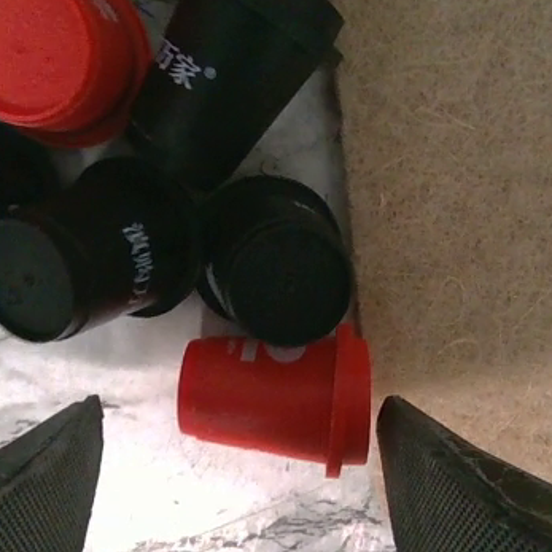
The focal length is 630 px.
the black pod @ (93, 255) forward offset from the fingertips along the tool axis ... 0.2 inches
the black pod @ (93, 255) offset from gripper (L/R) ... 0.9 inches left
